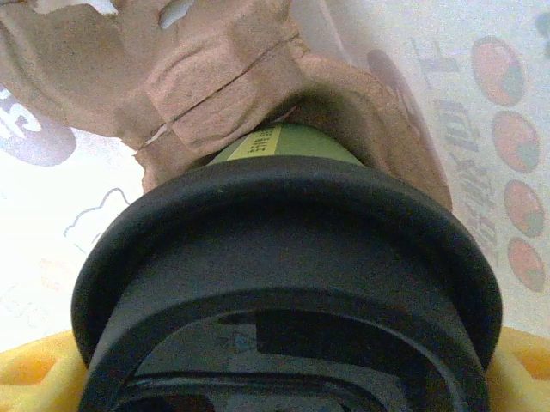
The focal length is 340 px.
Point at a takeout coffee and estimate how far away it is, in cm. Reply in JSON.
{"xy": [284, 258], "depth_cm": 5.3}
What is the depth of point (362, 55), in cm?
14.2
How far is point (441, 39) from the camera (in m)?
0.137
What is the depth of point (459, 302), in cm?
7.2
